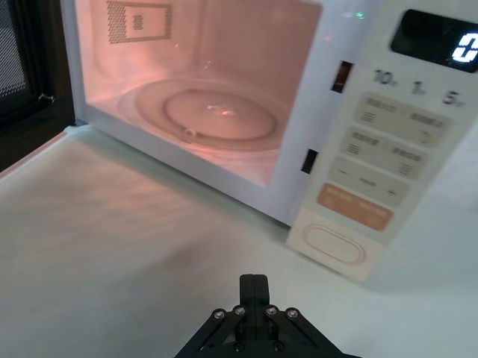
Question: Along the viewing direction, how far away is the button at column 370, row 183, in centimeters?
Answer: roughly 22.8cm

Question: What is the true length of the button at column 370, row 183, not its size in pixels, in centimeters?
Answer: roughly 5.8cm

